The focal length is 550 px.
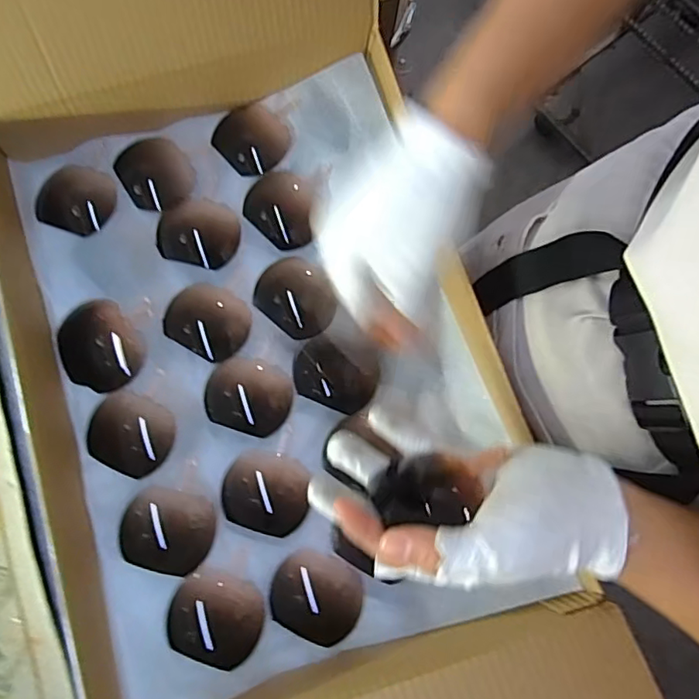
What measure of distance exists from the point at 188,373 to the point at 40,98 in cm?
23.3

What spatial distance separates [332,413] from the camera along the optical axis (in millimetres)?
424

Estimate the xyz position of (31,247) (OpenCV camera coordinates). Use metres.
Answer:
(-0.259, -0.083, 0.419)

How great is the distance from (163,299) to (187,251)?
0.059 meters

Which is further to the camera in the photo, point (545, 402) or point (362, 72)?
point (362, 72)

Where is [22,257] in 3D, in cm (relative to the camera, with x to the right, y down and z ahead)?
(-25.8, -7.3, 40.7)

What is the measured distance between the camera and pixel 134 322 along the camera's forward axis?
41.1cm

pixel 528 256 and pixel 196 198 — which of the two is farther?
pixel 196 198

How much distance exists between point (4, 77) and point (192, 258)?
185 mm

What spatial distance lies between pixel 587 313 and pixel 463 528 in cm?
15.3

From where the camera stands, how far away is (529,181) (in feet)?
1.828

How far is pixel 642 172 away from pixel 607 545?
223mm

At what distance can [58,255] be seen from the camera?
0.417 m

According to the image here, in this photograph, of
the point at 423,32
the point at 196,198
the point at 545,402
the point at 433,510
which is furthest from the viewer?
the point at 423,32

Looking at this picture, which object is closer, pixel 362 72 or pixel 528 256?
pixel 528 256

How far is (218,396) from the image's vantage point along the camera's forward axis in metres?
0.443

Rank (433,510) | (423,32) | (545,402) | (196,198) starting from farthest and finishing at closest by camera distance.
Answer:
(423,32) > (196,198) > (545,402) > (433,510)

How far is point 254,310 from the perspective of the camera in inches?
17.26

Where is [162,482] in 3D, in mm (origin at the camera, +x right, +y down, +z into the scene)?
(-140, 98, 393)

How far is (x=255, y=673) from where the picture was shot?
37.9 cm

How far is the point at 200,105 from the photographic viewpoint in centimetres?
44.5

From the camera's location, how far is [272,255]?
445 mm

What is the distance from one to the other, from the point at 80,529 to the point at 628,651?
36.3 cm
